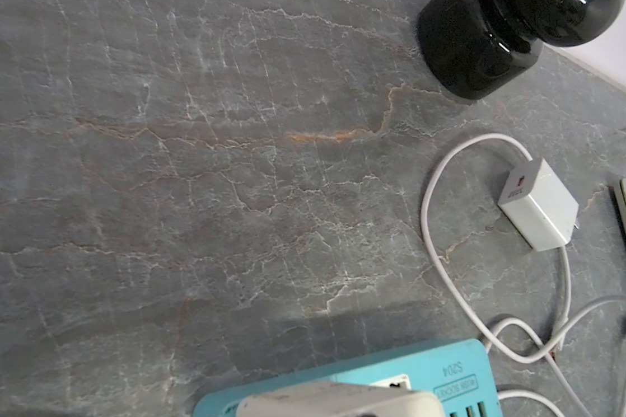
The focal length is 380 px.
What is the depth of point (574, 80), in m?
0.440
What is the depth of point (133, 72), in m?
0.193
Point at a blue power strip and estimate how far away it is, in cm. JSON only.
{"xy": [443, 366], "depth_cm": 19.6}
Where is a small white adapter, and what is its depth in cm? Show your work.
Pixel: (537, 201)
Endpoints: (515, 225), (565, 187)
Size in the image = √((565 - 515)² + (225 - 187)²) = 63 px
Physical size ≈ 5.0 cm
Depth = focal length × physical size / size in the image = 380 × 5.0 / 63 = 30.2 cm
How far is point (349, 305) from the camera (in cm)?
21.6
